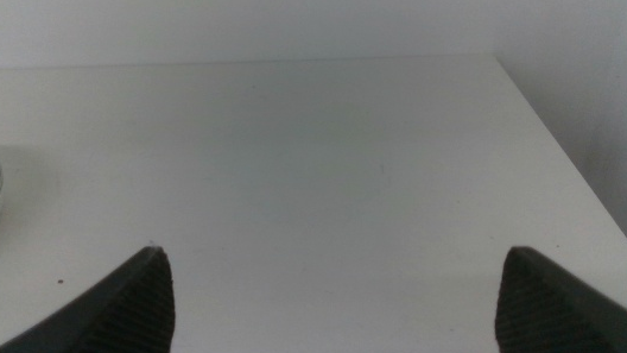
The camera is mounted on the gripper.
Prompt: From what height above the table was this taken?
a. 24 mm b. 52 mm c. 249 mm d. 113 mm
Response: c

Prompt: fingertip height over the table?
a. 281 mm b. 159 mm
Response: b

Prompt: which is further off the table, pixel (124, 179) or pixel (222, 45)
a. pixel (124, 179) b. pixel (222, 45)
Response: b

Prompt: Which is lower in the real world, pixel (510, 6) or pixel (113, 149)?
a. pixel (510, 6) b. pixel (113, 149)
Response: b

